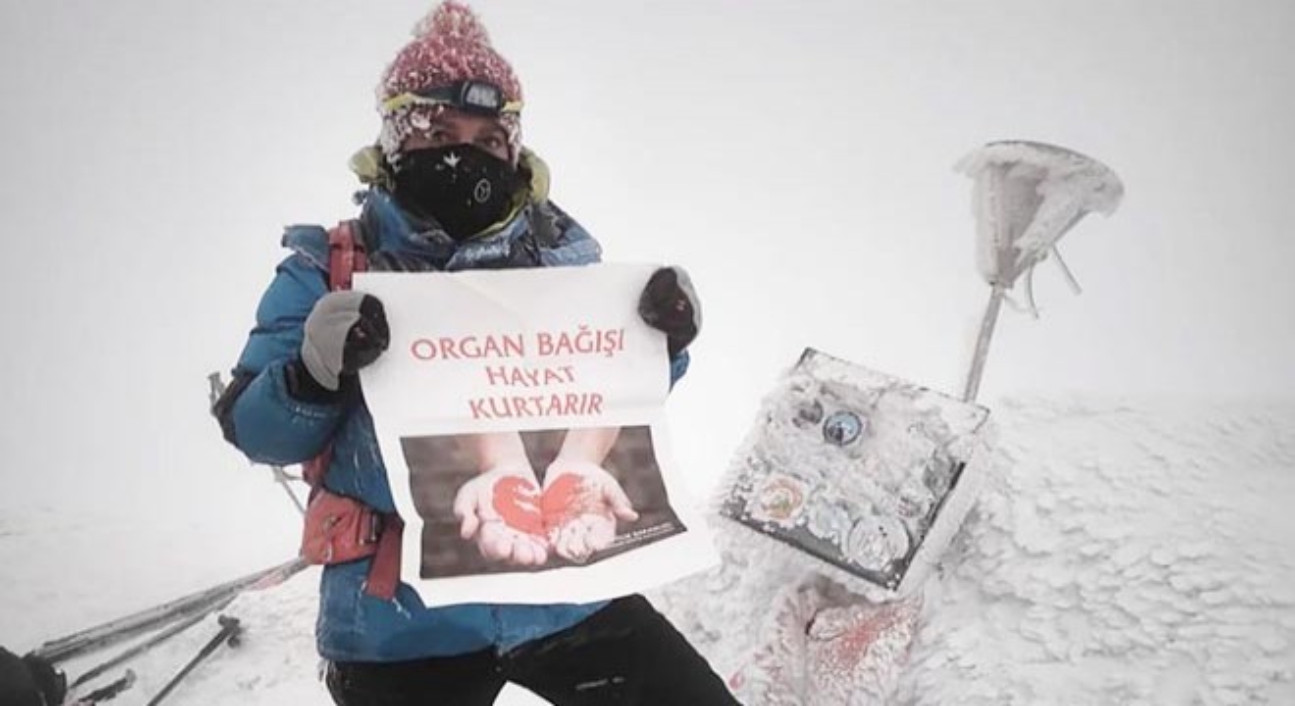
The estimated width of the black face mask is 0.18 meters.
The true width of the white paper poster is 0.41 meters.
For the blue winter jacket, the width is 0.64 meters.
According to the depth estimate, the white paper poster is 1.73 meters from the camera.
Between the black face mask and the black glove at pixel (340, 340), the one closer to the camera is the black glove.
